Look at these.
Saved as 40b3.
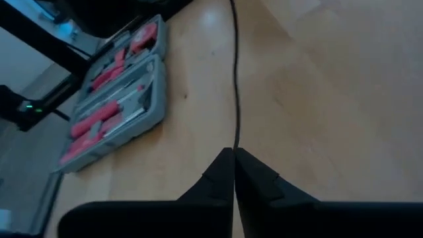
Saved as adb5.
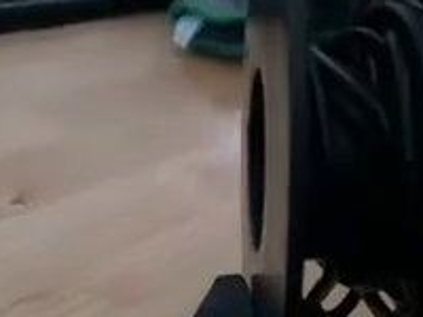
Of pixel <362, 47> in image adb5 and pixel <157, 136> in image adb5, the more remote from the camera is pixel <157, 136> in image adb5.
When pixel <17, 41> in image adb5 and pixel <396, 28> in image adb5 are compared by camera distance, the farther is pixel <17, 41> in image adb5.
